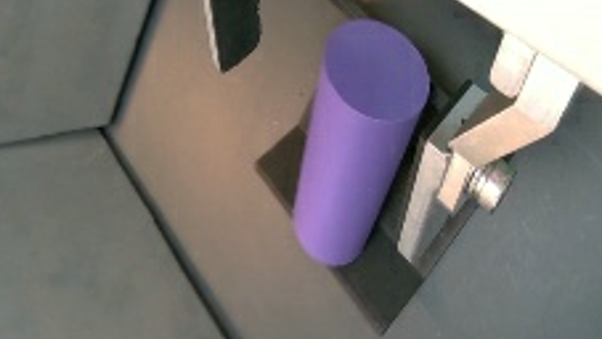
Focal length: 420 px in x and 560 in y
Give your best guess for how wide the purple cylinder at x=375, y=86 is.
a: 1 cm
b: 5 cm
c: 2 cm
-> b
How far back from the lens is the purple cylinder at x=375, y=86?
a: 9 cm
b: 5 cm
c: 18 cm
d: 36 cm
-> c
